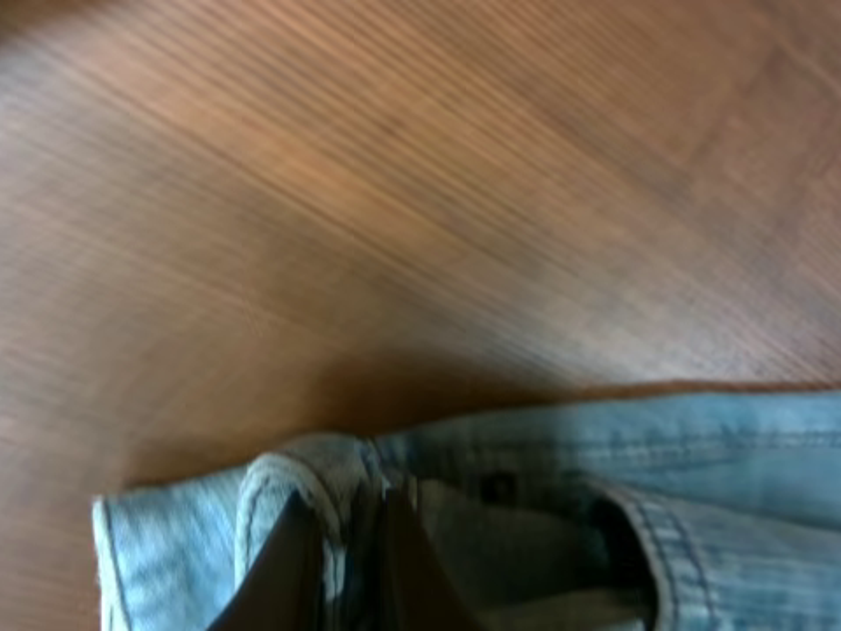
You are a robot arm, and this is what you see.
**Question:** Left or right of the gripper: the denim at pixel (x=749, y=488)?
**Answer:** Right

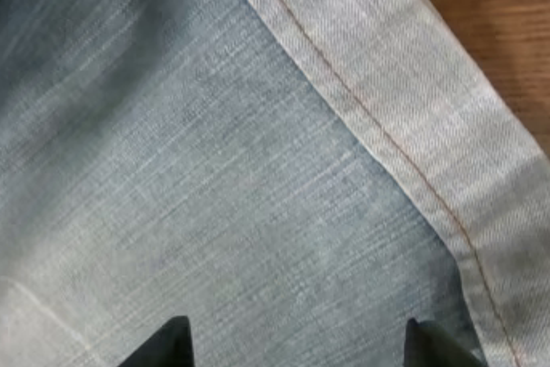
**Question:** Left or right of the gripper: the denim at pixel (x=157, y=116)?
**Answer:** Left

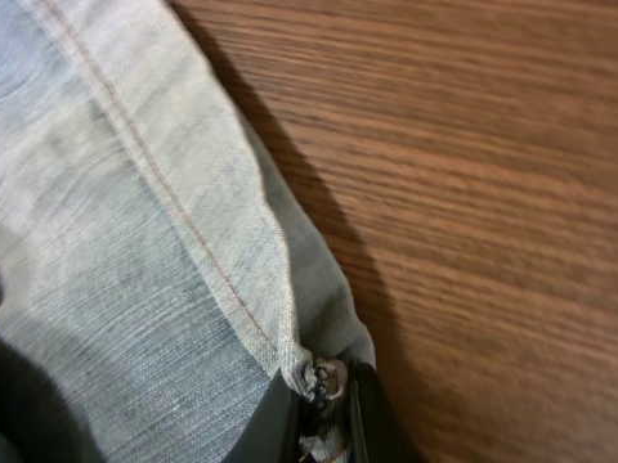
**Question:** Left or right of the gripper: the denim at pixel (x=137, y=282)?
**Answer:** Left

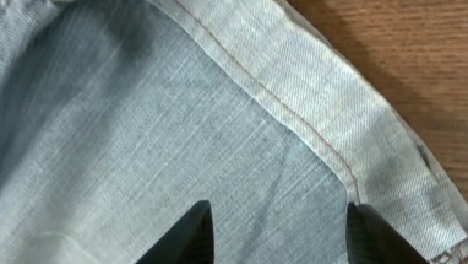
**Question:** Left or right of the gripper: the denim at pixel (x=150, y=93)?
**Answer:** Left

